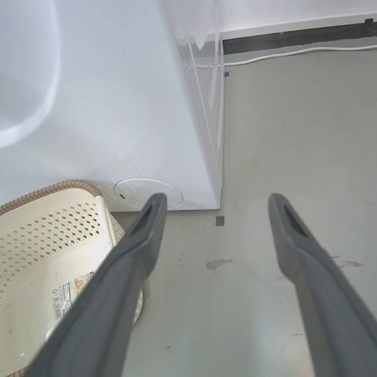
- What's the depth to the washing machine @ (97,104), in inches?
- It's roughly 10.8 in from the lens.
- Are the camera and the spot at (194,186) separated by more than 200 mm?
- yes
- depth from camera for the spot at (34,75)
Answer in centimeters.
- I'd estimate 27.2 cm.
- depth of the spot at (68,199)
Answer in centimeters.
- Close to 42.9 cm.
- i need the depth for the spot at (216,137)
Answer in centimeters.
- Maybe 45.4 cm.
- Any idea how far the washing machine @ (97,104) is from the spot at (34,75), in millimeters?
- 70 mm or so.
